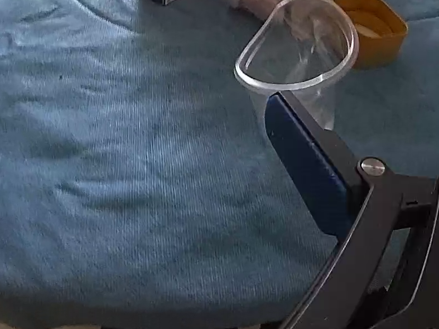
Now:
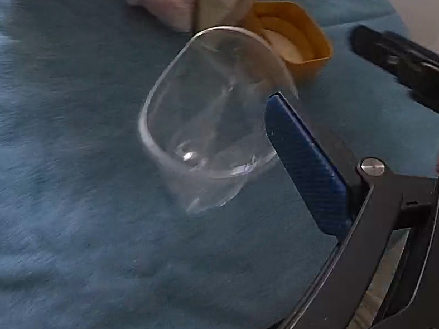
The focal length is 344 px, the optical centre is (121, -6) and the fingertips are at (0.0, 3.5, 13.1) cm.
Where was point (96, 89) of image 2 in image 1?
[205, 66]
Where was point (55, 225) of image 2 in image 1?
[164, 159]
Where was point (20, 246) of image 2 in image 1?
[133, 175]
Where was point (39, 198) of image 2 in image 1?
[153, 140]
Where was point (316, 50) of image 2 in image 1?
[393, 30]
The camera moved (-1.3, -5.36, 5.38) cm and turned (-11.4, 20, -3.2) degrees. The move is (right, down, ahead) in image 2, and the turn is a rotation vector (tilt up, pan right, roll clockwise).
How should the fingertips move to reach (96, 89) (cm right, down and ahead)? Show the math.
In image 1: (205, 66)
Lens distortion: small
Corrected for the turn = (205, 66) rotated by (11.4, -20, 3.2) degrees = (80, -4)
Disparity in y = -4 - 89 = -93 px
Pixels from centre = -4 - (-6) = 2 px
Depth = (focal length * move down - pixels from centre * move ahead) / disparity = (344 * (-5.36) - 2 * 5.38) / (-93) = (-1843.84 - 10.76) / (-93) = -1854.6 / (-93) = 19.9 cm
Right of the camera: about -1.5 cm
Down from the camera: about 5.7 cm
From the fingertips = (right, down, depth) - fingertips = (-1.5, 5.7, 19.9) - (0.0, 3.5, 13.1) = (-1.5, 2.2, 6.8) cm
Between the fingers? no
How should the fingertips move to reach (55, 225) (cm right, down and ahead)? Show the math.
In image 1: (164, 159)
Lens distortion: too large to triangulate
Depth: about 13.5 cm
Right of the camera: about -3.1 cm
Down from the camera: about 11.0 cm
From the fingertips = (right, down, depth) - fingertips = (-3.1, 11.0, 13.5) - (0.0, 3.5, 13.1) = (-3.1, 7.5, 0.4) cm
Between the fingers? no
